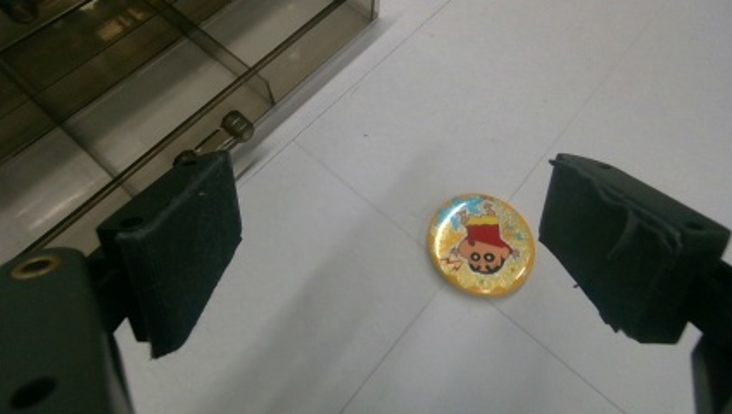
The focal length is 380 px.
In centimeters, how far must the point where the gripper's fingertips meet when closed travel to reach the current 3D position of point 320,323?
6.6

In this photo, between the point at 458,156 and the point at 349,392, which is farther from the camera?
the point at 458,156

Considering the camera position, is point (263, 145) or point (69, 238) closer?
point (69, 238)

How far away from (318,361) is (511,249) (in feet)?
0.29

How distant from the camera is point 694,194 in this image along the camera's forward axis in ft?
0.55

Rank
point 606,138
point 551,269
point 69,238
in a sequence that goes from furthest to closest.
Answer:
1. point 606,138
2. point 551,269
3. point 69,238

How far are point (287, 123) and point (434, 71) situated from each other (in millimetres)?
79

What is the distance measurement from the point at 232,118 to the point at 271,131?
24 mm

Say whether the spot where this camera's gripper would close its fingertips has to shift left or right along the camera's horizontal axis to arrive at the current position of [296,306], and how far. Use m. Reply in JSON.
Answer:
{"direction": "left", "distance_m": 0.032}

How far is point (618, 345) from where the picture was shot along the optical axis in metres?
0.14

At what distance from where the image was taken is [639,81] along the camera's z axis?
0.19 m

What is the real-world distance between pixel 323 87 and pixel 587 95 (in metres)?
0.13

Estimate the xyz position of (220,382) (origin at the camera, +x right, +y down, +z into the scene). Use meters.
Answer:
(-0.054, 0.064, 0.137)

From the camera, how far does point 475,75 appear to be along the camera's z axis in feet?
0.62

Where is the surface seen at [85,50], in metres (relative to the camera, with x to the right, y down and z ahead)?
(-0.128, -0.072, 0.170)

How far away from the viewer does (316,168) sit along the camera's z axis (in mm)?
170

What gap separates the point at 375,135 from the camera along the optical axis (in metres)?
0.18

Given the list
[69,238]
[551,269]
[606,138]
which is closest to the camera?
[69,238]

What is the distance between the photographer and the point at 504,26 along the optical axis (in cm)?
20.2

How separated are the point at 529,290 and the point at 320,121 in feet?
0.39

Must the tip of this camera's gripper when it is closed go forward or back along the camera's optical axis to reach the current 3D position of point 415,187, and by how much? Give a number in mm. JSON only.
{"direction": "forward", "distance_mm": 59}

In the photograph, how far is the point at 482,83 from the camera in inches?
7.40

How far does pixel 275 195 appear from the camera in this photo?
0.17m

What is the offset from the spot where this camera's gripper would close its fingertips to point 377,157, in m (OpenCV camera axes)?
(0.000, -0.018, 0.065)

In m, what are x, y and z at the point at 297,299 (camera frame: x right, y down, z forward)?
(-0.027, 0.036, 0.148)

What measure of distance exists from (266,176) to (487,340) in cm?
11.5

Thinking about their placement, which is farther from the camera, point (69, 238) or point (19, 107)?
point (19, 107)
